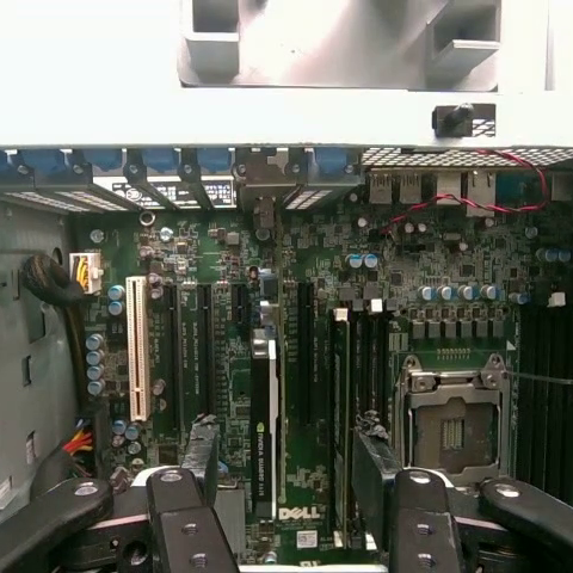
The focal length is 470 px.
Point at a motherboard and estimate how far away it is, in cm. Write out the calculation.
Position in the image: (314, 325)
Edge pixels: (100, 403), (522, 347)
Size in the image = sqrt((522 - 100)^2 + (403 - 347)^2) = 426 px
True size: about 27.0 cm
Depth = focal length * true size / size in the image = 470 * 27.0 / 426 = 29.8 cm
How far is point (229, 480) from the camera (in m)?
0.298
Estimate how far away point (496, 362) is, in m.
0.301
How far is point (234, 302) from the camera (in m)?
0.288
